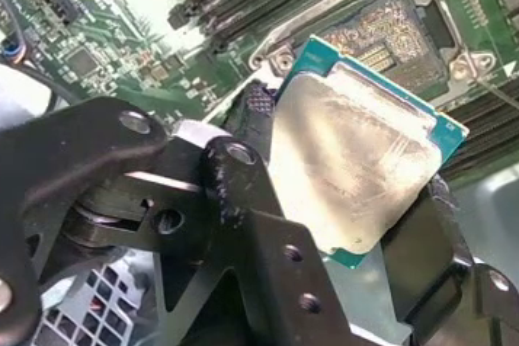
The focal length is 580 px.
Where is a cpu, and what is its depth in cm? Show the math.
Position in the image: (355, 162)
Edges: (274, 113), (413, 201)
Size in the image = sqrt((413 - 274)^2 + (201 - 113)^2) = 165 px
Physical size ≈ 4.2 cm
Depth = focal length * physical size / size in the image = 580 * 4.2 / 165 = 14.8 cm
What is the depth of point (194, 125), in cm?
12.6
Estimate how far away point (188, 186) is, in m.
0.106
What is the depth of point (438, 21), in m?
0.263
